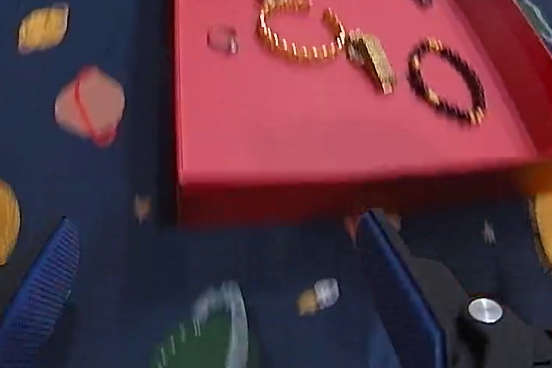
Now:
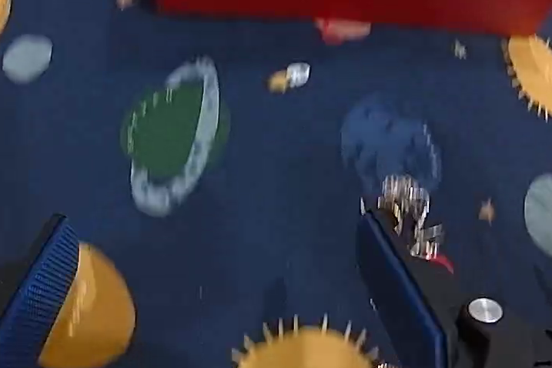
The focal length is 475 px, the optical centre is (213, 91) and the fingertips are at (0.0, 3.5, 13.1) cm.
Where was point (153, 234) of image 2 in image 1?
out of view
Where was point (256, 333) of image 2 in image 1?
out of view
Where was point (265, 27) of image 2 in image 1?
[291, 231]
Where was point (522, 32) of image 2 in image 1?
[548, 187]
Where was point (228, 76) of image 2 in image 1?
[255, 301]
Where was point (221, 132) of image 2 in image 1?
[251, 362]
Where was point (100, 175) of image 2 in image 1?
out of view
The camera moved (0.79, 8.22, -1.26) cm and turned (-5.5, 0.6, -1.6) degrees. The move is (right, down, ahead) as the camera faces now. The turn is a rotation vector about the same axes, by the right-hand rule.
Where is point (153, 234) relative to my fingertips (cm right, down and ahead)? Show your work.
In image 1: out of view, so can't triangulate
Depth ≈ 17.4 cm
Right of the camera ≈ -2.3 cm
Down from the camera ≈ 5.4 cm
Offset = (right, down, depth) - fingertips = (-2.3, 5.4, 17.4) - (0.0, 3.5, 13.1) = (-2.3, 1.9, 4.3) cm
Between the fingers? no
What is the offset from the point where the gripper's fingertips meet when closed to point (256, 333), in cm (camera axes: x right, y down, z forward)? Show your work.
In image 1: out of view, so can't triangulate
Depth ≈ 15.6 cm
Right of the camera ≈ 1.6 cm
Down from the camera ≈ 8.8 cm
Offset = (right, down, depth) - fingertips = (1.6, 8.8, 15.6) - (0.0, 3.5, 13.1) = (1.6, 5.3, 2.5) cm
Between the fingers? no
